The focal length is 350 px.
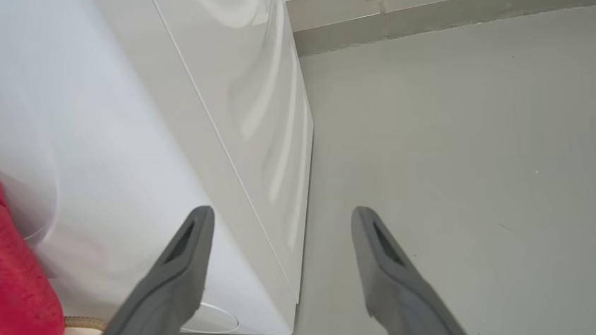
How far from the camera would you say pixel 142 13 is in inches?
6.97

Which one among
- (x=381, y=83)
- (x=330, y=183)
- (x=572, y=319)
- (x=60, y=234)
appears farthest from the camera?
(x=381, y=83)

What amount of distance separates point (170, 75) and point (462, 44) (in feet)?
2.58

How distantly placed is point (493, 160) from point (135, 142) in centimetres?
54.1

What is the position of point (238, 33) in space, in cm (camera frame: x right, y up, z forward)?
(-5.5, 12.5, 31.5)

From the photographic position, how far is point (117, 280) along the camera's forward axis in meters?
0.35

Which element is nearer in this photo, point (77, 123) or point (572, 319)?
point (77, 123)

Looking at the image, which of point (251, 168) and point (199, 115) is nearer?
point (199, 115)

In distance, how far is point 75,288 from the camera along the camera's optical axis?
374 millimetres

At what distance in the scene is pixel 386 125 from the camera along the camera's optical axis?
67.8 centimetres

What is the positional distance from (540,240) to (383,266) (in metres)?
0.48

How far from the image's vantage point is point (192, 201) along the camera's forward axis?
23.8 cm

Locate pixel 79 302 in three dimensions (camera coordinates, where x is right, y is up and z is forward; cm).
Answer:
(-26.7, -16.6, 40.3)

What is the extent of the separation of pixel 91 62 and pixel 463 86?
0.70m

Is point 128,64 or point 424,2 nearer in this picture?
point 128,64

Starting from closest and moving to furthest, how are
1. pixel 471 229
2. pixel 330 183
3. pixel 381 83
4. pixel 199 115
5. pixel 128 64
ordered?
1. pixel 128 64
2. pixel 199 115
3. pixel 471 229
4. pixel 330 183
5. pixel 381 83

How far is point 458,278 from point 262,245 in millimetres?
268

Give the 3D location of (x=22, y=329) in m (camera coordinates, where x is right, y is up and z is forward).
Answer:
(-0.271, -0.161, 0.318)

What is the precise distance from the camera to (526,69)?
69.2 cm

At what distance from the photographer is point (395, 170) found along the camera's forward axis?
0.60m

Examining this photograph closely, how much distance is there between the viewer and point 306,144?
0.60m

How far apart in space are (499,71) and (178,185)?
70.7 cm

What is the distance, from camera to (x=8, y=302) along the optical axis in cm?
30.3
